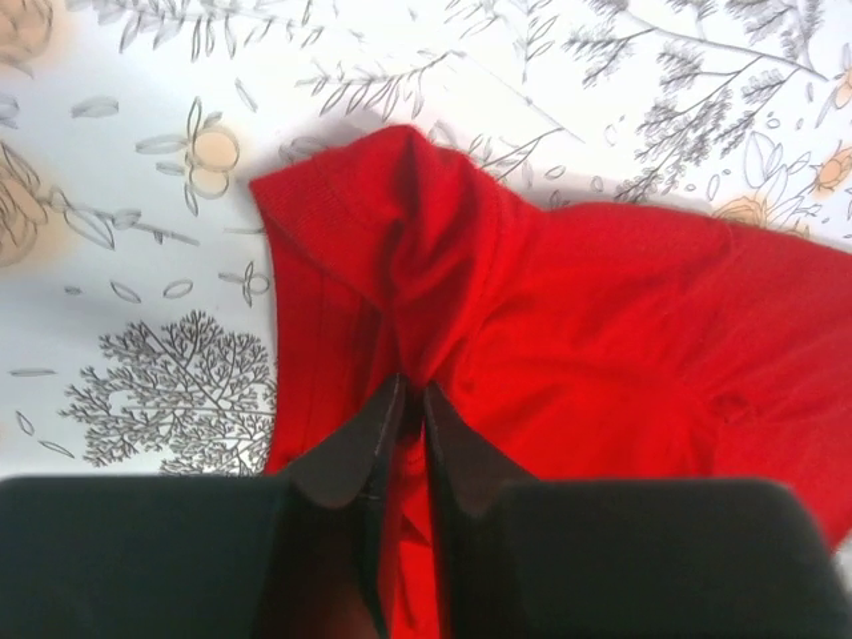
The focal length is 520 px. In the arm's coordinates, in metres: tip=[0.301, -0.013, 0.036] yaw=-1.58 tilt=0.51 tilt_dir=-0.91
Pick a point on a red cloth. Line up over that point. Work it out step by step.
Red cloth: at (614, 340)
Spot straight below the gripper: (410, 386)
Error right in the image ≈ 0.089 m
Error up in the image ≈ -0.015 m (measured in the arm's xy plane; from this camera angle, the point appears above the landing spot)
Image right, in the arm's axes = (cos(yaw), sin(yaw)) = (cos(-1.58), sin(-1.58)) = (-0.009, -1.000)
Image up, in the arm's axes = (-sin(yaw), cos(yaw)) = (1.000, -0.009)
Move = error right × image right + error up × image up = 0.089 × (-0.009, -1.000) + (-0.015) × (1.000, -0.009) = (-0.016, -0.089) m
New position = tip + move = (0.301, -0.013) + (-0.016, -0.089) = (0.285, -0.102) m
Length of the move = √((-0.016)² + (-0.089)²) = 0.090 m
Lined up before moving (within 0.02 m)? 0.090 ≥ 0.02, so no
